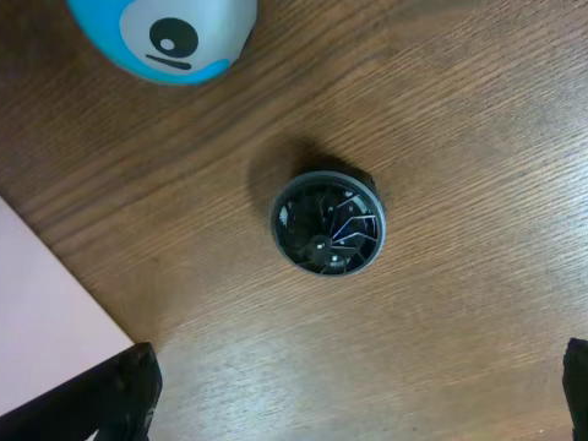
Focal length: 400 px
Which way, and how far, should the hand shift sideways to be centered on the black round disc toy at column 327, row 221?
Left 0.01 m
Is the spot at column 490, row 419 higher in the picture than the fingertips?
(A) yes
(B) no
(B)
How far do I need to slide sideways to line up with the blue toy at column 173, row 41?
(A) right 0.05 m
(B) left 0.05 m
(B)
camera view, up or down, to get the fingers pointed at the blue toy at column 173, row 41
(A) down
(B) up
(B)
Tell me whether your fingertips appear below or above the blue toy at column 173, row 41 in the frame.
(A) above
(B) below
(B)
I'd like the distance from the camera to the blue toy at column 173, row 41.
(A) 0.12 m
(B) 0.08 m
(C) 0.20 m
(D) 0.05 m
(A)
